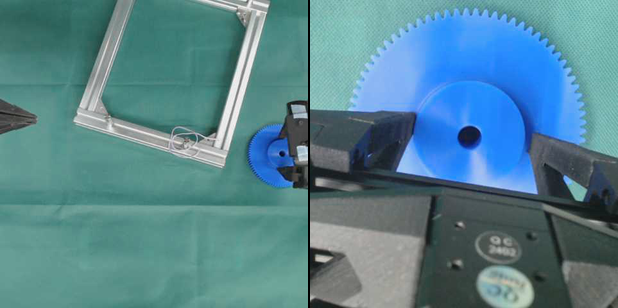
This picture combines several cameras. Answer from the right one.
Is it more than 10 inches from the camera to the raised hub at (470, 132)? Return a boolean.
false
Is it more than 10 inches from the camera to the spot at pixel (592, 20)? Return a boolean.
false
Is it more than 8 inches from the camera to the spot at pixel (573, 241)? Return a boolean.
false
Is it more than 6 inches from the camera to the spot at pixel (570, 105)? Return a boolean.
true
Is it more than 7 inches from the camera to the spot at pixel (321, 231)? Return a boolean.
false
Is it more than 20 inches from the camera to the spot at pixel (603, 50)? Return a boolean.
false
